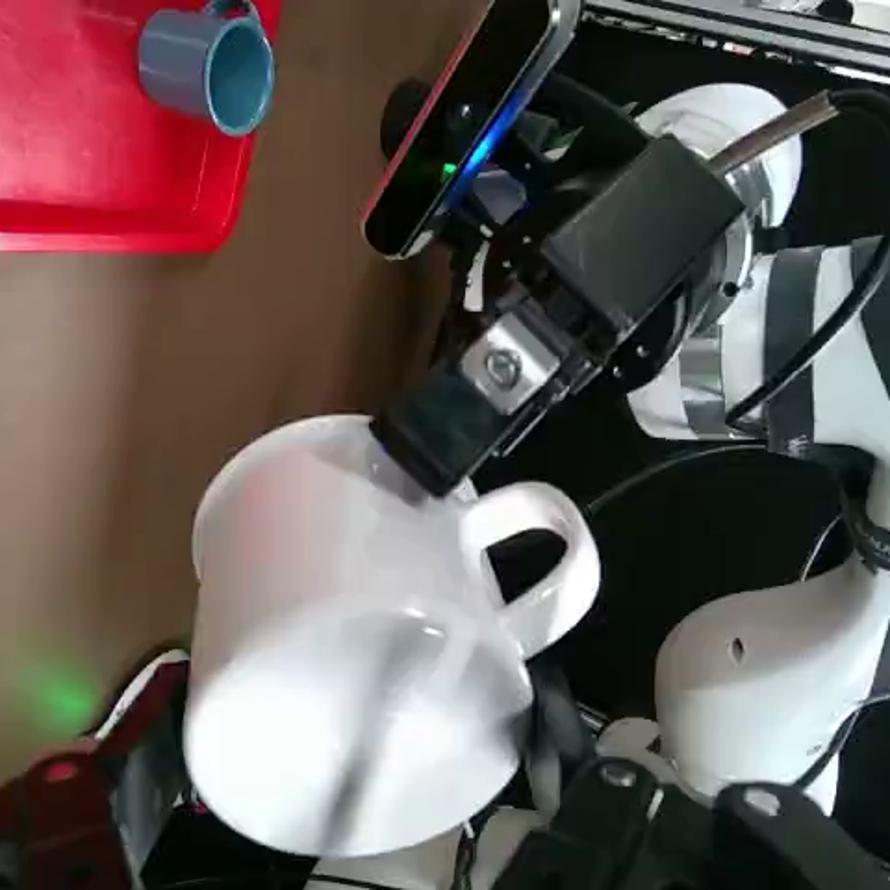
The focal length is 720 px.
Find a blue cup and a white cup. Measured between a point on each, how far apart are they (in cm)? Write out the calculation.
Blue cup: at (206, 63), depth ≈ 47.8 cm
White cup: at (358, 685), depth ≈ 12.2 cm
Difference across the image ≈ 32.6 cm
Depth difference = 47.8 - 12.2 = 35.6 cm
Straight-line distance = √(difference across the image² + depth difference²) = √(32.6² + 35.6²) = 48.3 cm
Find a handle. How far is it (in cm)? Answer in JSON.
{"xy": [553, 607], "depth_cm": 14.0}
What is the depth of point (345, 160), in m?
0.79
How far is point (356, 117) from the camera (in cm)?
77.7
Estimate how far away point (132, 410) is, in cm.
64.3
